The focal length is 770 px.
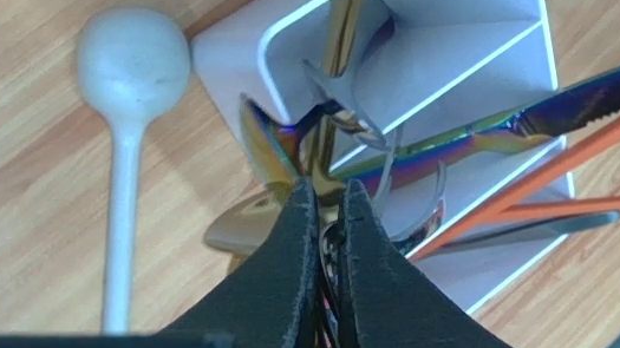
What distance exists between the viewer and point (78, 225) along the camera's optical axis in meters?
0.33

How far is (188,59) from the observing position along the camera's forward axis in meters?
0.31

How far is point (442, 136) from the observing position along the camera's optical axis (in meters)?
0.30

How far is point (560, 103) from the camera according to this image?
0.886ft

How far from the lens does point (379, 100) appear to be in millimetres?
264

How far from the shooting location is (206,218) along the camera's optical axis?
1.122 ft

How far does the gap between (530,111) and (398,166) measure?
57 mm

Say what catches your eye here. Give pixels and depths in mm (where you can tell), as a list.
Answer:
- gold utensil [343, 34]
- pale round-bowled spoon [131, 69]: 294 mm

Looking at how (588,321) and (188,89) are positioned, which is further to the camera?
(588,321)

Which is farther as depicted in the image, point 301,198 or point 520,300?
point 520,300

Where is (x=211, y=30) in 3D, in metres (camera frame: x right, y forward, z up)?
(-0.040, 0.316, 0.060)

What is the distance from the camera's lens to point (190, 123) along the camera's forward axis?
0.33 m

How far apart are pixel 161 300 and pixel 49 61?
0.11 metres

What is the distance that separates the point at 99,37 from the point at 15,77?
0.04 metres

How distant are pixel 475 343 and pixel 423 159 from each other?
0.23m

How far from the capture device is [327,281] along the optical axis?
0.10 m

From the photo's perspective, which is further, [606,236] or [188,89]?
[606,236]

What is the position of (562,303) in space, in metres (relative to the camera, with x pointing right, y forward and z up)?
(0.134, 0.411, -0.068)
